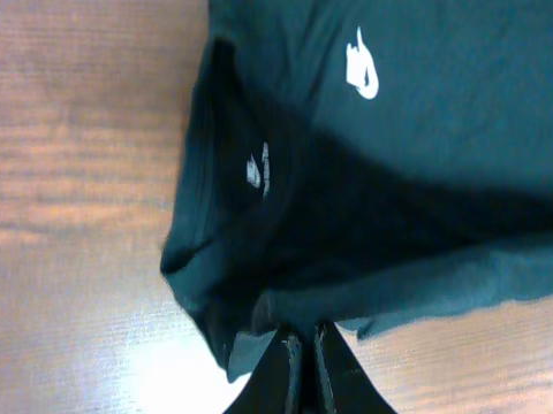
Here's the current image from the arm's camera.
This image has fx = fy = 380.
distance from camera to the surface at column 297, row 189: 25.7 cm
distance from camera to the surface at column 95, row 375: 23.5 cm
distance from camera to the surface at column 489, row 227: 28.0 cm
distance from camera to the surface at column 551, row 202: 28.8 cm
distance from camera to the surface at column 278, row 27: 25.7 cm
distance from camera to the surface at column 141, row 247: 24.4 cm
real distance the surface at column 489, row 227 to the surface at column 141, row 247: 25.5 cm
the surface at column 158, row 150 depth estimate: 25.0 cm
